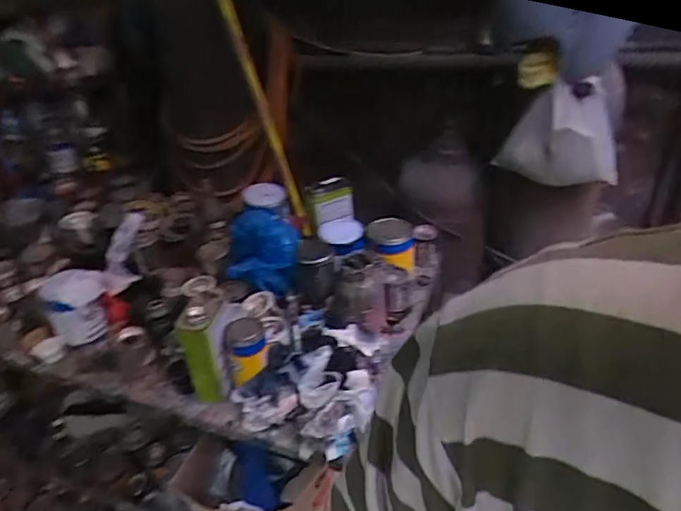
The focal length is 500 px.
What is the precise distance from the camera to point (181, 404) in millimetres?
881

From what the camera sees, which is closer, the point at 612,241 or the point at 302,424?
the point at 612,241

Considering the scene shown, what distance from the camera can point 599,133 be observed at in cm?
108.8

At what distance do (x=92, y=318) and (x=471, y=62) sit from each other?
4.280 feet

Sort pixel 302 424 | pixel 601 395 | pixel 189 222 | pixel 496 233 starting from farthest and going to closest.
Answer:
pixel 496 233, pixel 189 222, pixel 302 424, pixel 601 395

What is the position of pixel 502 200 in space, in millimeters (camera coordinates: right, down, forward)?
(415, -140, 1269)

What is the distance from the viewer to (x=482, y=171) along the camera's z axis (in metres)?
1.303

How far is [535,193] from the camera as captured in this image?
1.269 m

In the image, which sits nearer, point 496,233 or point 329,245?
point 329,245

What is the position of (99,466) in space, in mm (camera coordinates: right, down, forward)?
(-691, 604, 1426)

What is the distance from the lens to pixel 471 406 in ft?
0.679

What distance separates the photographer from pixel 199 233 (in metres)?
1.180

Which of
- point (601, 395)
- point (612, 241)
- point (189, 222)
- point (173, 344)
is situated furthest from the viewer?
point (189, 222)

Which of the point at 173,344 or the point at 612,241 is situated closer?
the point at 612,241

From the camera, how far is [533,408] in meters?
0.184

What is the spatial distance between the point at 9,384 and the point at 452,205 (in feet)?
4.563

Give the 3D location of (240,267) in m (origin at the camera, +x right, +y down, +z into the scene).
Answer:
(-0.207, 0.025, 1.024)

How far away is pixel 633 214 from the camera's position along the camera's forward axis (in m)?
1.536

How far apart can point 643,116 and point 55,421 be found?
1996 mm

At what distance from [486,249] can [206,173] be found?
901 mm

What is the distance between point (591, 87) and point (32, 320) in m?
1.277

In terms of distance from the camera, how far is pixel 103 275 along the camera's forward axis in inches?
41.14

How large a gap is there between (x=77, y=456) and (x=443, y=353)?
1.528m
